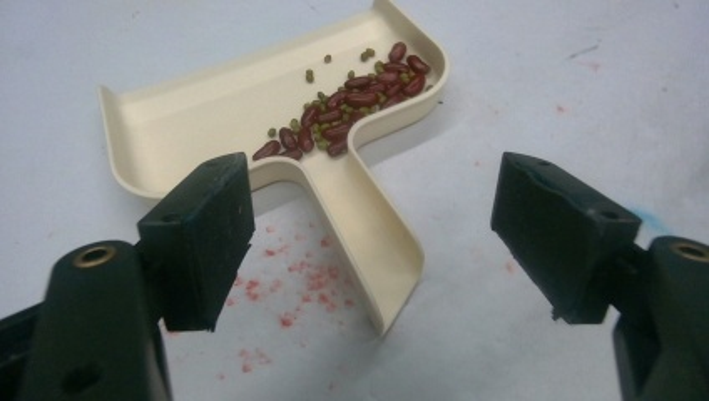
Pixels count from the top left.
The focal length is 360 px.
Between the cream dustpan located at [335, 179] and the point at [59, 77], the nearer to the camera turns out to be the cream dustpan located at [335, 179].
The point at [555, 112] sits 0.193 metres from the camera.
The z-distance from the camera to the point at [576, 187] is 0.085 metres.
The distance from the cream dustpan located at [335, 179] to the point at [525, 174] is 0.099 metres.
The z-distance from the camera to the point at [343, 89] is 0.202 metres.
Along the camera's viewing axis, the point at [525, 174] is 0.094 metres out.
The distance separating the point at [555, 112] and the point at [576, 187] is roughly 0.130 metres.
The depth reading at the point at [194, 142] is 0.194 metres.
